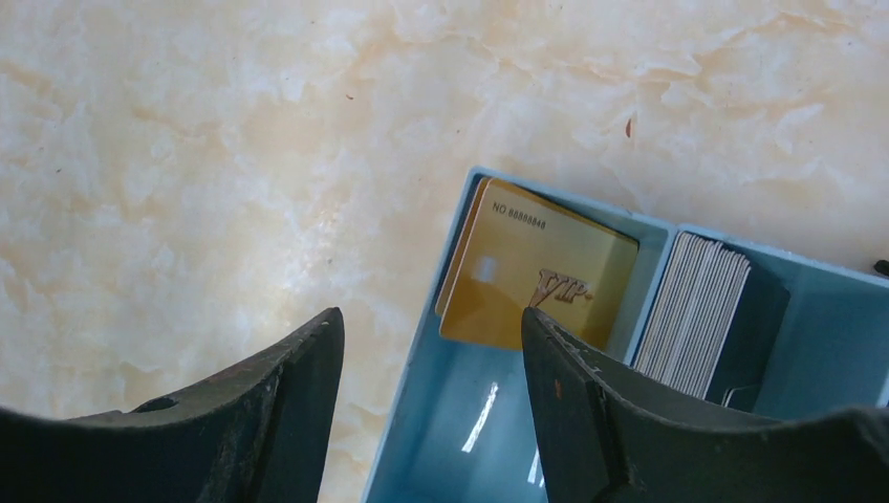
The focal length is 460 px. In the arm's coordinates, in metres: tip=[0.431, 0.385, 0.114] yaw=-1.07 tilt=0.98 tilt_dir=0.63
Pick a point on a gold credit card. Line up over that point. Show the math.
Gold credit card: pixel (547, 261)
Where the gripper would land: (437, 316)
Offset right in the image ≈ 0.038 m
Offset up in the image ≈ 0.019 m
Image right, in the arm's axes = (cos(yaw), sin(yaw)) = (cos(-1.07), sin(-1.07)) = (0.480, -0.877)
Image up, in the arm's axes = (-sin(yaw), cos(yaw)) = (0.877, 0.480)
Move = offset right · image right + offset up · image up = 0.038 · (0.480, -0.877) + 0.019 · (0.877, 0.480) = (0.035, -0.024) m
New position = tip + move = (0.431, 0.385) + (0.035, -0.024) = (0.466, 0.361) m
Length of the move = √(0.035² + (-0.024)²) = 0.042 m
Lined up before moving (within 0.02 m)? 0.042 ≥ 0.02, so no
